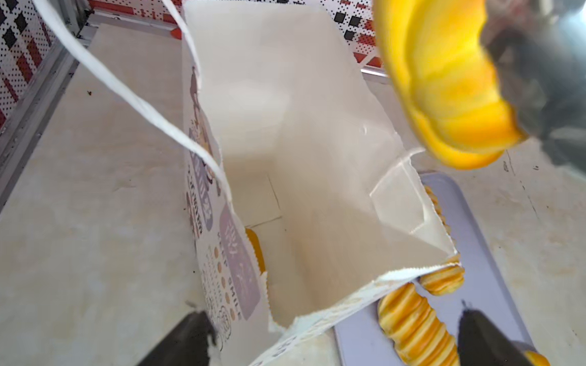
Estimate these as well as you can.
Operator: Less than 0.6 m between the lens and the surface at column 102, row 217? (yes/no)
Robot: Yes.
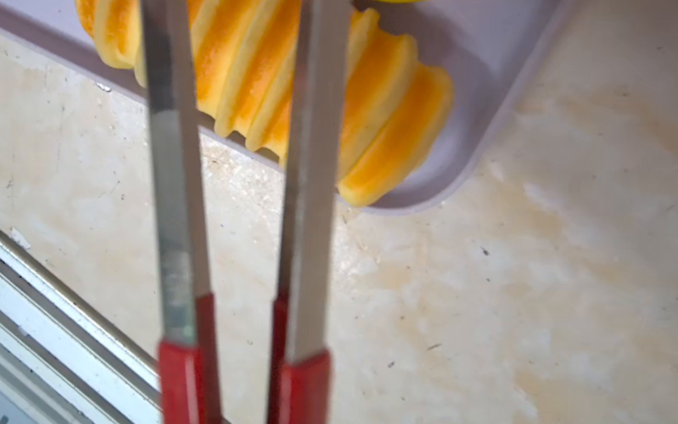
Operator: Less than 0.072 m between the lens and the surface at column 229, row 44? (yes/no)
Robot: No.
